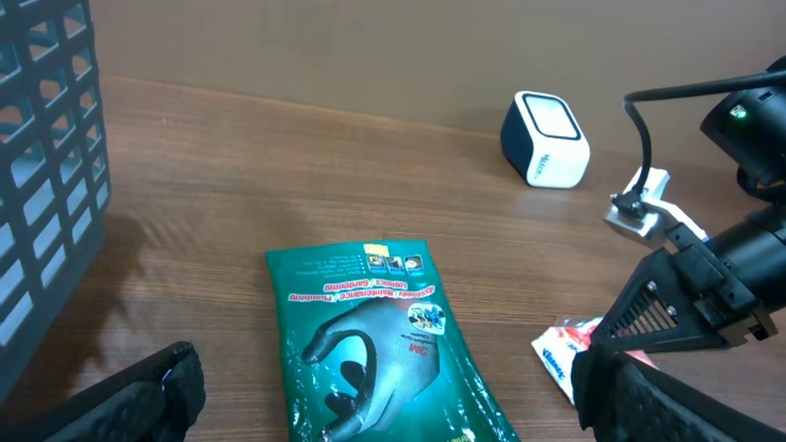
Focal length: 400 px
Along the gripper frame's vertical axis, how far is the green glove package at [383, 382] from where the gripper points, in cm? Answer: It's 12.5 centimetres down.
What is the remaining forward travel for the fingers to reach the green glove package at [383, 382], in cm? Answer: 10.7 centimetres from the fingertips.
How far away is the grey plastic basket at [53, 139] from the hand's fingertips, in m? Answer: The gap is 0.254 metres.
